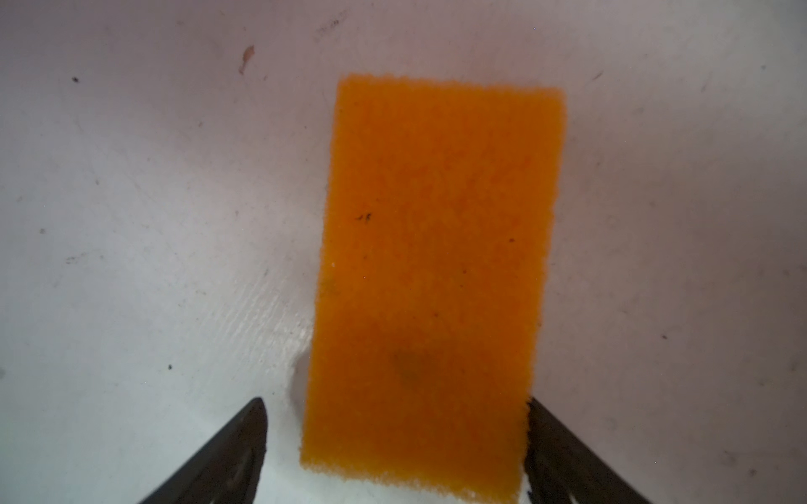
[INFO] pre-approach TCP alignment for the orange sponge: right 2 cm, then up 7 cm
[INFO] remaining stroke from the gripper tips to the orange sponge: 3 cm
